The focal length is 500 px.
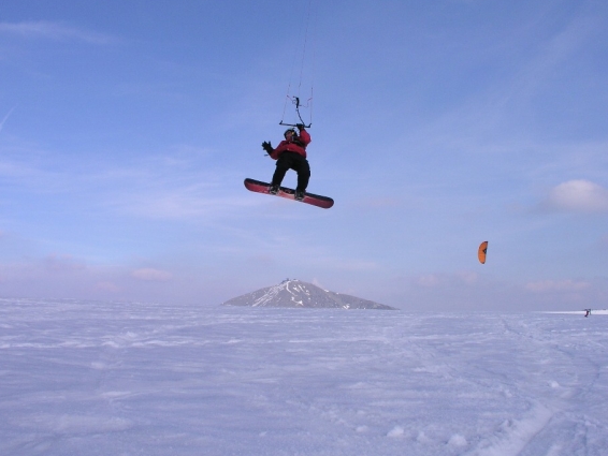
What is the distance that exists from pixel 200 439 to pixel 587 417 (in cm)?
293

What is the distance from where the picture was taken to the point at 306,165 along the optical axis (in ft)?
38.6

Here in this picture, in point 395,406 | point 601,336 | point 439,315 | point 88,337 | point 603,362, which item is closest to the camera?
point 395,406

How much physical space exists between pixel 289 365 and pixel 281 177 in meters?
6.66

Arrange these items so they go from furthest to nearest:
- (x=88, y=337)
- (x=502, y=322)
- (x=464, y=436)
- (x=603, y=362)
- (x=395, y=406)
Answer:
(x=502, y=322) → (x=88, y=337) → (x=603, y=362) → (x=395, y=406) → (x=464, y=436)

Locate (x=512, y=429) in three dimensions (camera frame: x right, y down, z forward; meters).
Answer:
(1.49, 1.44, 3.55)

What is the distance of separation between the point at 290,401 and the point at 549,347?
5762mm

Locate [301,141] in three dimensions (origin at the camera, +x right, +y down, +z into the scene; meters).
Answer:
(-0.06, -1.99, 11.46)

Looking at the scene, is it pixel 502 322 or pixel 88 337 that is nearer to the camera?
pixel 88 337

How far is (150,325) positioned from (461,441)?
8.20 meters

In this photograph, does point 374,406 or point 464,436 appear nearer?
point 464,436

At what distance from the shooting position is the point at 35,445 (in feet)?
10.1

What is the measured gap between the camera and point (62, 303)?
1681 cm

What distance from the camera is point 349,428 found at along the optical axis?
3.54 m

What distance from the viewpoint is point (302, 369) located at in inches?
223

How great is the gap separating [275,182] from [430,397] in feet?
27.0

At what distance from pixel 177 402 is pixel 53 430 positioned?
1019 millimetres

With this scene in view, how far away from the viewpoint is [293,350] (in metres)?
7.25

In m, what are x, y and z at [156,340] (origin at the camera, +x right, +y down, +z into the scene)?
(-2.37, 1.81, 8.07)

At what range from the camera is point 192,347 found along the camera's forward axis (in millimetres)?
7476

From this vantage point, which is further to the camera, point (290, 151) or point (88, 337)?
point (290, 151)

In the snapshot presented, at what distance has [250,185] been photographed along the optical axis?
41.1 feet

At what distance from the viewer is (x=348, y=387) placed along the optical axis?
479 cm
